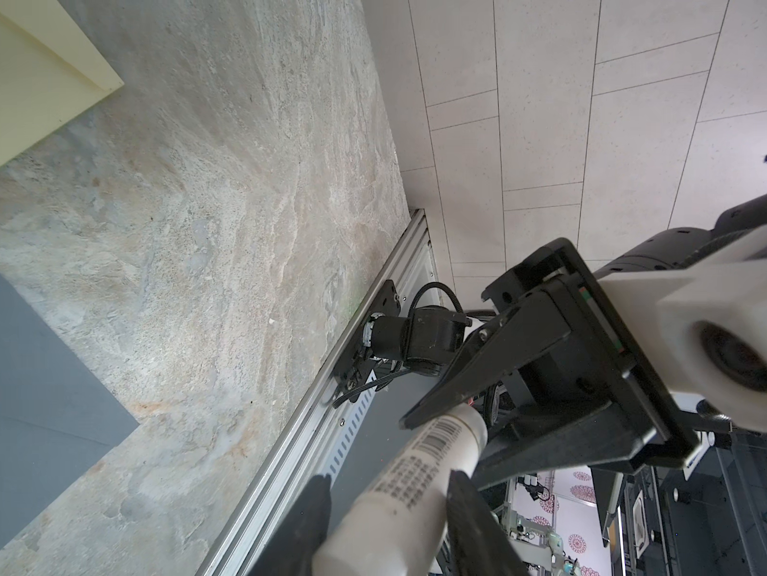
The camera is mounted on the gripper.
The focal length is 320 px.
Is the tube at pixel column 418, row 474 to the gripper's left or to its right?
Answer:
right
Need depth of the tube at pixel column 418, row 474 from the camera. Give it in cm.
Answer:
approx. 9.5 cm
